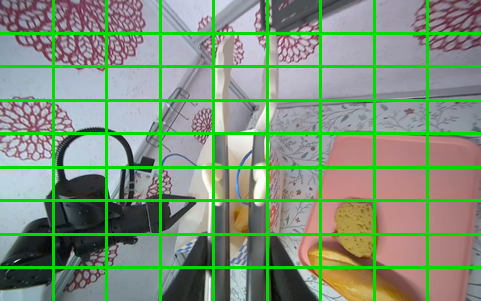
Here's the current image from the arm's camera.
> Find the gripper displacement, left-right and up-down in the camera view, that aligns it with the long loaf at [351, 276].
To face the long loaf at [351, 276] head-on, the hand should translate 0.23 metres right and 0.28 metres down.
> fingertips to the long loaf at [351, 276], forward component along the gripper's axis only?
Moving straight along its axis, the tool tip reaches the level of the long loaf at [351, 276] after 0.13 metres.
